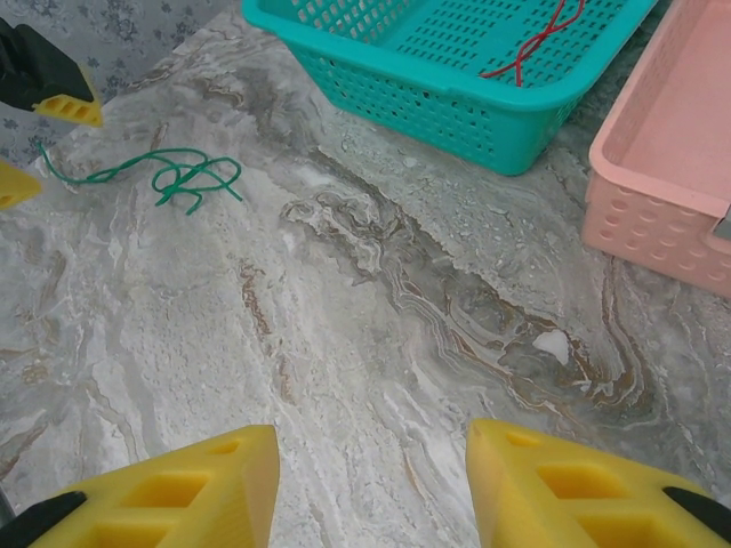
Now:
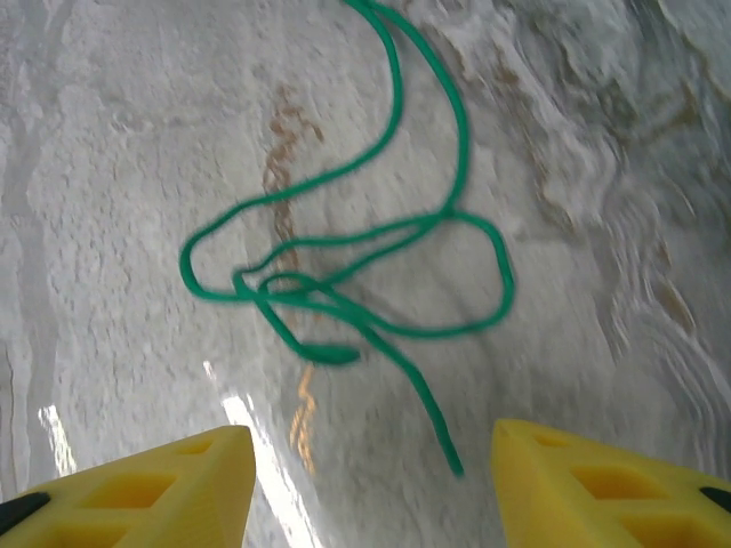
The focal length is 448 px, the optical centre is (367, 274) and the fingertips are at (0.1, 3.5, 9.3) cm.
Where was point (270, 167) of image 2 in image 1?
[244, 291]
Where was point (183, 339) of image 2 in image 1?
[220, 375]
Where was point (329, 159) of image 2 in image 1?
[270, 280]
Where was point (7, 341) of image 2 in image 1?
[124, 413]
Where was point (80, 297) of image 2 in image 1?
[162, 377]
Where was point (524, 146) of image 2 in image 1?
[346, 252]
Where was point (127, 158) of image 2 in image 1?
[172, 309]
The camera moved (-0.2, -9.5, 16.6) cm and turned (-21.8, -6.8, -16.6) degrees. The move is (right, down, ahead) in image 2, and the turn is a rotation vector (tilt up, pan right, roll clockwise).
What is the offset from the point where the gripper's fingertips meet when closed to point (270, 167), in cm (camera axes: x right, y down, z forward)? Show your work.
Same point in image 1: (244, 291)
Lens distortion: small
With the camera's turn undone = (244, 291) rotated by (21.8, 6.8, 16.6) degrees = (319, 87)
Parallax in y = 87 − 167 = -80 px
Pixels from centre = 87 − 274 = -187 px
Depth = (focal length × move down − pixels from centre × move ahead) ÷ parallax = (448 × (-9.5) − (-187) × 16.6) ÷ (-80) = (-4256 − (-3104.2)) ÷ (-80) = -1151.8 ÷ (-80) = 14.4 cm
Right of the camera = (x − centre x) × depth ÷ focal length = (270 − 367) × 14.4 ÷ 448 = -3.1 cm
Down from the camera = (y − centre y) × depth ÷ focal length = (167 − 274) × 14.4 ÷ 448 = -3.4 cm
Offset = (right, down, depth) − fingertips = (-3.1, -3.4, 14.4) − (0.1, 3.5, 9.3) = (-3.2, -6.9, 5.1) cm
Between the fingers? no
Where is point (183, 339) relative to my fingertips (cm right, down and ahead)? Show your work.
Same point in image 1: (220, 375)
Lens distortion: small
With the camera's turn undone = (220, 375) rotated by (21.8, 6.8, 16.6) degrees = (279, 166)
Parallax in y = 166 − 339 = -173 px
Pixels from centre = 166 − 274 = -108 px
Depth = (focal length × move down − pixels from centre × move ahead) ÷ parallax = (448 × (-9.5) − (-108) × 16.6) ÷ (-173) = (-4256 − (-1792.8)) ÷ (-173) = -2463.2 ÷ (-173) = 14.2 cm
Right of the camera = (x − centre x) × depth ÷ focal length = (183 − 367) × 14.2 ÷ 448 = -5.8 cm
Down from the camera = (y − centre y) × depth ÷ focal length = (339 − 274) × 14.2 ÷ 448 = 2.1 cm
Offset = (right, down, depth) − fingertips = (-5.8, 2.1, 14.2) − (0.1, 3.5, 9.3) = (-5.9, -1.4, 4.9) cm
Between the fingers? no
